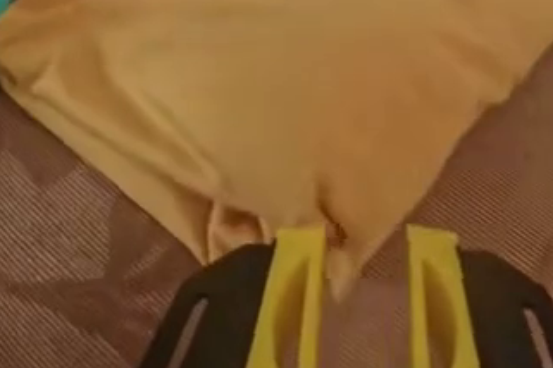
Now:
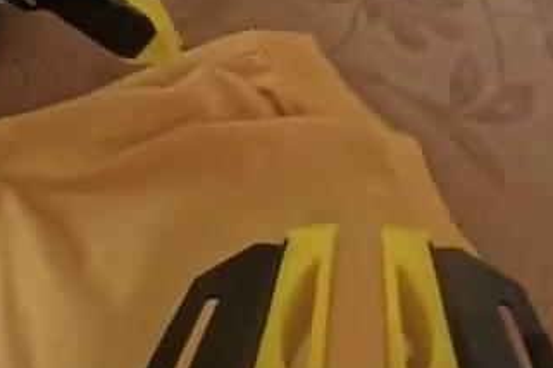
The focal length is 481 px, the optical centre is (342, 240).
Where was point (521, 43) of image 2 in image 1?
out of view
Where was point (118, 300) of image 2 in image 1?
[264, 76]
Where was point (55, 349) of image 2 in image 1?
[219, 138]
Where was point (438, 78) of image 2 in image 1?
out of view
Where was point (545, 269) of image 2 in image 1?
out of view
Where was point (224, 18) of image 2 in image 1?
out of view
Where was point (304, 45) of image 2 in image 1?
out of view
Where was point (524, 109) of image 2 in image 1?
out of view
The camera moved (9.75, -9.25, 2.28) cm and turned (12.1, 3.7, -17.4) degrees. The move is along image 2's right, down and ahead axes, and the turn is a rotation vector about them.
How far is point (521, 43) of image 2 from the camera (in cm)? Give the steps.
In image 1: out of view, so can't triangulate
Depth ≈ 54.3 cm
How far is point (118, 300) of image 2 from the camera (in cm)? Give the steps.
In image 1: (264, 76)
Lens distortion: too large to triangulate
Depth ≈ 28.7 cm
